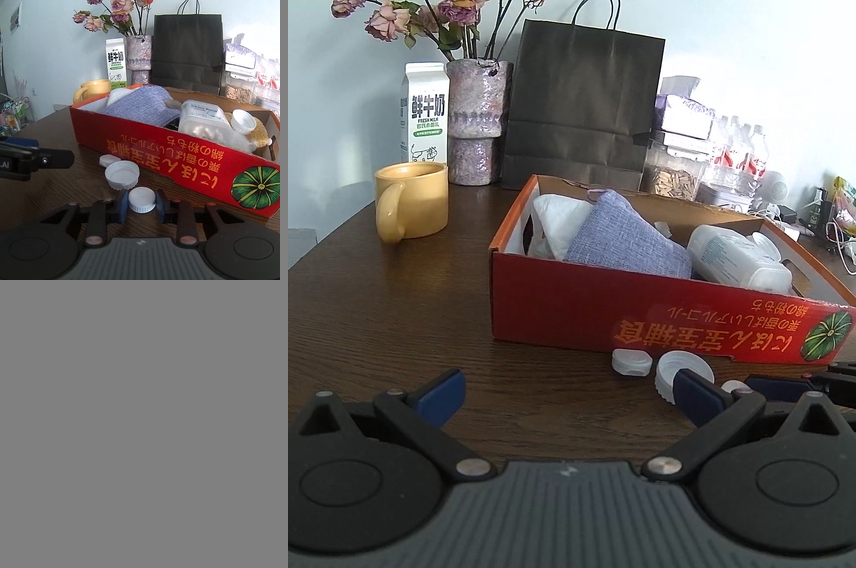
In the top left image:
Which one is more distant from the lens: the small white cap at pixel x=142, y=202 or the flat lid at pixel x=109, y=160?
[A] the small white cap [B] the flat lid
B
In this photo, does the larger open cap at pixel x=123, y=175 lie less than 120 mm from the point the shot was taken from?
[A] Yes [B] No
B
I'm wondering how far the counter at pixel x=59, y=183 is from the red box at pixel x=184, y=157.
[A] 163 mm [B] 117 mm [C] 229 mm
A
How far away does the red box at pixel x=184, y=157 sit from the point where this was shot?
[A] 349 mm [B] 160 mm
B
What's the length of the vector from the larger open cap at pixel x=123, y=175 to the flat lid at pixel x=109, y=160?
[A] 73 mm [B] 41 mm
B
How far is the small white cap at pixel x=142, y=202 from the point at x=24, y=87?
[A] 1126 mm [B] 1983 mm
B
